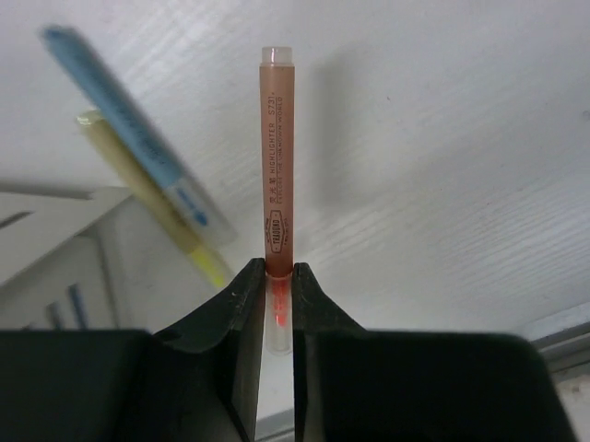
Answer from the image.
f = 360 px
Q1. Suppose two copies of the blue pen at (75, 54) slid sideways at the same speed in opposite directions. Which way, left or right, is the one that exits the photo last going? Return JSON.
A1. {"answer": "right"}

Q2. If the camera had to dodge the blue pen at (75, 54), which way should it dodge, right or left? Return JSON.
A2. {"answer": "right"}

